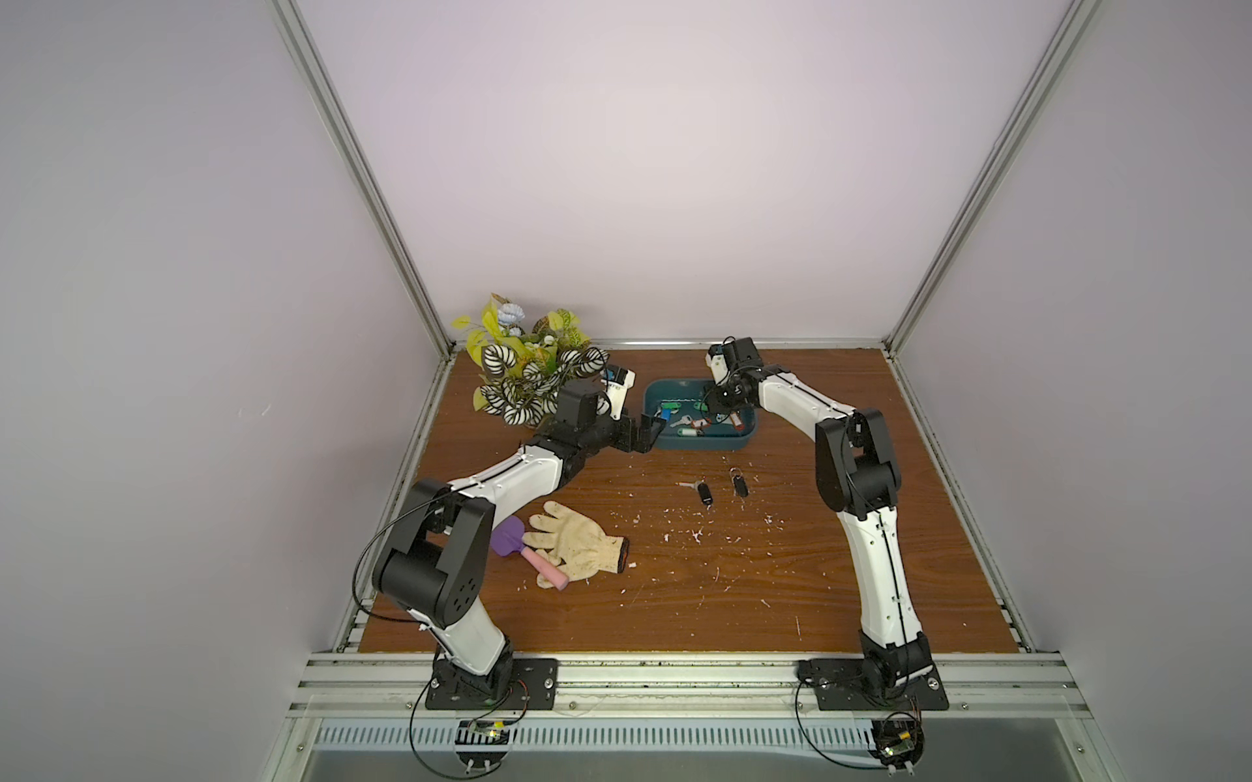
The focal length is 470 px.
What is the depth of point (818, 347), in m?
1.27
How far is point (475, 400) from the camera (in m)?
0.88
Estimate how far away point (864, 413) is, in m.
0.65
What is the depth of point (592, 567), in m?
0.87
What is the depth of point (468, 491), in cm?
51.4
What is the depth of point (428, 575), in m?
0.47
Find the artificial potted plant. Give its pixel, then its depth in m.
(531, 372), 0.876 m
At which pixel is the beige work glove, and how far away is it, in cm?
(562, 537), 90.0 cm
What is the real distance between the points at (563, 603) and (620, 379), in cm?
41.0
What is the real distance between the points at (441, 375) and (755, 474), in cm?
83.9
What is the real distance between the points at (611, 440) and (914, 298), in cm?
84.0
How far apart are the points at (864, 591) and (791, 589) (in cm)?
20.0
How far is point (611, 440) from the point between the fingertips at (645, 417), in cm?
12.3
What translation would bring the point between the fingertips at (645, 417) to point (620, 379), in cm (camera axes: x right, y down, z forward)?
-4.3, -7.2, -10.0
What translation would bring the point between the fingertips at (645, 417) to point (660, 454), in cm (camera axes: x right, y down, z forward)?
3.5, 8.8, 11.1
